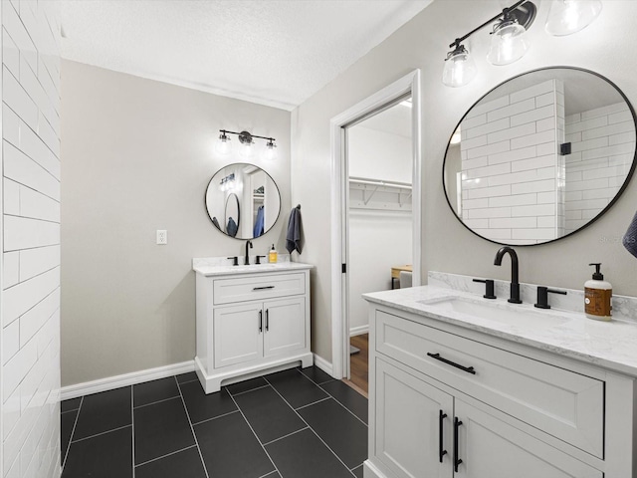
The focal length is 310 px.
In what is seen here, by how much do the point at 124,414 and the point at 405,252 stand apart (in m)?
3.37

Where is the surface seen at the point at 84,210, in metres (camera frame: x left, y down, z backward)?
(1.79, -0.22, -2.33)

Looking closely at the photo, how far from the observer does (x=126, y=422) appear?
196cm

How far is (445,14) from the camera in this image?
1.67 metres

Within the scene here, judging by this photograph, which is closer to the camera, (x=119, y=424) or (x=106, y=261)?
(x=119, y=424)

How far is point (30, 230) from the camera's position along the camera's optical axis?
976 mm

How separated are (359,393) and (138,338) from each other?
1.85 m

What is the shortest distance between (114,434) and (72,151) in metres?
1.98

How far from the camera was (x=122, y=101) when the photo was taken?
2461mm

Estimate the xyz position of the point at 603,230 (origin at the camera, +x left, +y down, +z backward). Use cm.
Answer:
(-106, -3, -113)

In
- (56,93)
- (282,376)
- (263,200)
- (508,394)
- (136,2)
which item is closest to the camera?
(508,394)

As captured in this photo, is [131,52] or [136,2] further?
[131,52]

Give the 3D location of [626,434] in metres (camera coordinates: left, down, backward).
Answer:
(-0.71, 0.45, -0.71)

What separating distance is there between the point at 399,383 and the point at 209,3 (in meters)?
2.28

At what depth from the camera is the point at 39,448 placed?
1.09 meters

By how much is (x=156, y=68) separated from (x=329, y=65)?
1.38 m

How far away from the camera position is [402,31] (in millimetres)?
1963

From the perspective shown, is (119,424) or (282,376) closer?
(119,424)

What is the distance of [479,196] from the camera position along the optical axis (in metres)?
1.54

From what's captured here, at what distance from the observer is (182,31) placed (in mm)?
2010

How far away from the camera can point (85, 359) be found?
233 cm

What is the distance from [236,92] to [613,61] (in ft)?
8.63

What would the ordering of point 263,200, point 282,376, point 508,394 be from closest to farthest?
1. point 508,394
2. point 282,376
3. point 263,200
